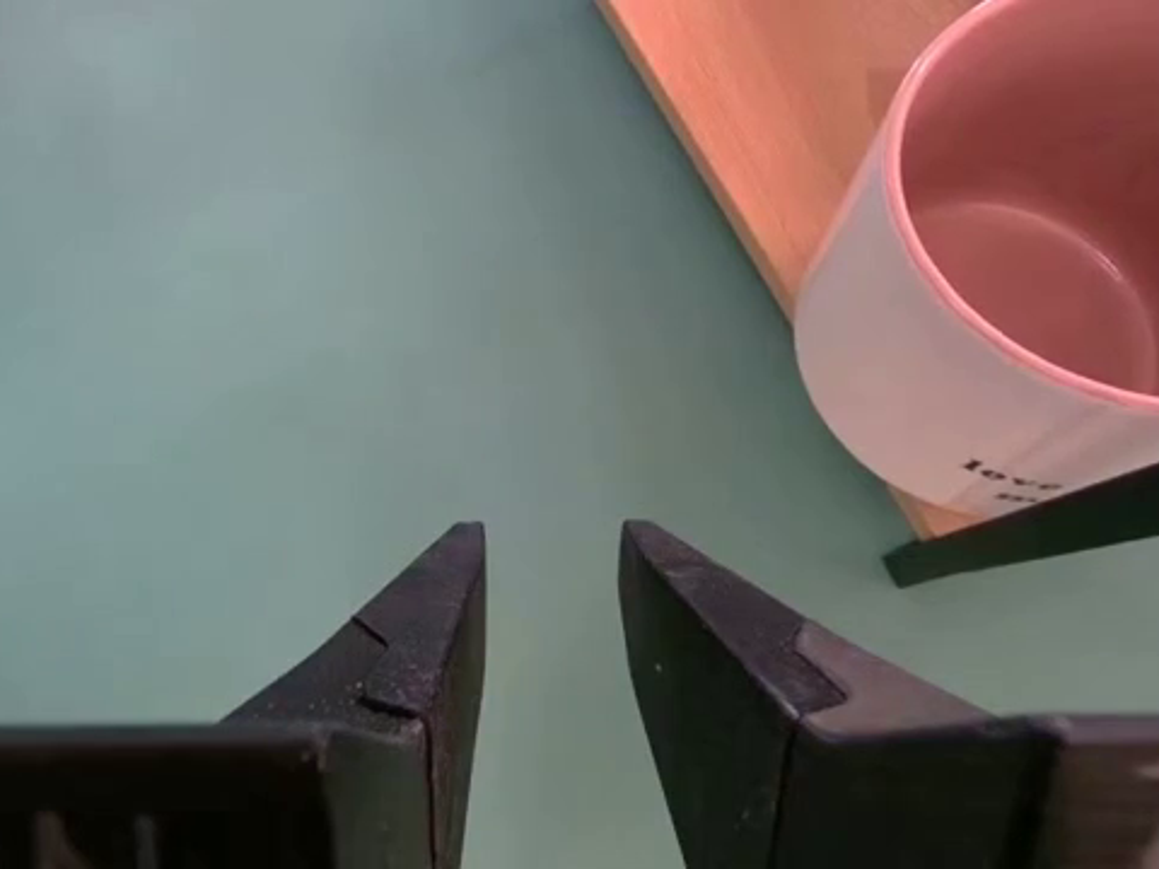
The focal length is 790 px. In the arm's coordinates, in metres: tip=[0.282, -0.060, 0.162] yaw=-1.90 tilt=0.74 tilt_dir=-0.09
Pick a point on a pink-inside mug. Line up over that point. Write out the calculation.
Pink-inside mug: at (1080, 266)
Where the gripper would land: (634, 663)
Offset right in the image ≈ 0.131 m
Offset up in the image ≈ 0.098 m
Image right, in the arm's axes = (cos(yaw), sin(yaw)) = (cos(-1.90), sin(-1.90)) = (-0.323, -0.946)
Image up, in the arm's axes = (-sin(yaw), cos(yaw)) = (0.946, -0.323)
Move = offset right × image right + offset up × image up = 0.131 × (-0.323, -0.946) + 0.098 × (0.946, -0.323) = (0.050, -0.156) m
New position = tip + move = (0.282, -0.060) + (0.050, -0.156) = (0.332, -0.216) m
Length of the move = √(0.050² + (-0.156)²) = 0.164 m
Lined up to begin with (within 0.02 m)? 0.164 ≥ 0.02, so no
